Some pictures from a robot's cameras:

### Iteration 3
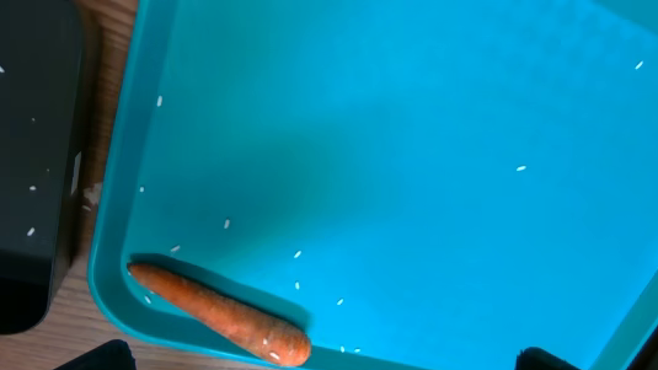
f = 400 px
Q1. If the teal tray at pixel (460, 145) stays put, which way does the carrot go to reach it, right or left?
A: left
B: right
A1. B

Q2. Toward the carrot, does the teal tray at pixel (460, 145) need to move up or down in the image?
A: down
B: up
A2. A


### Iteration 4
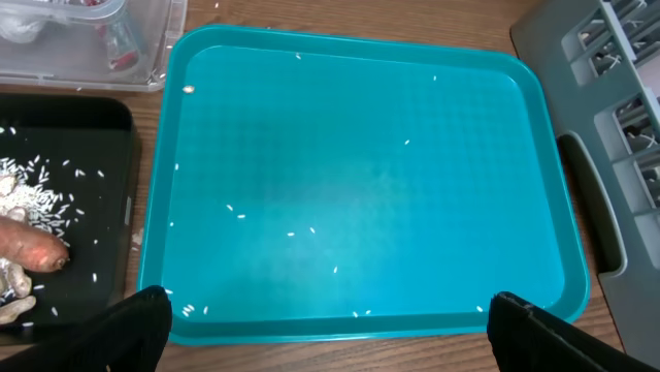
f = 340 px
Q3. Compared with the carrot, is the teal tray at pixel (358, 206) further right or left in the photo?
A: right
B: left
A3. A

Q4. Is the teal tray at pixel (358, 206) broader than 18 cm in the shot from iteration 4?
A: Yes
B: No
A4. A

